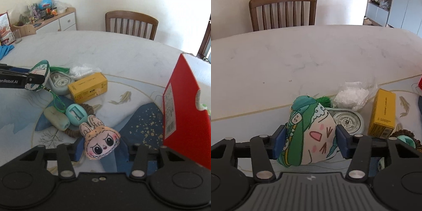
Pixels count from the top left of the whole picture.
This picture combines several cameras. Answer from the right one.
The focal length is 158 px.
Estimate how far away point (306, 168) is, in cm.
16.7
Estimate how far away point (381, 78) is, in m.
0.304
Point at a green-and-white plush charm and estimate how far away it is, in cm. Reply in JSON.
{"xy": [310, 136], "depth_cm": 13.6}
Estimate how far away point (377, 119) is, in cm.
19.1
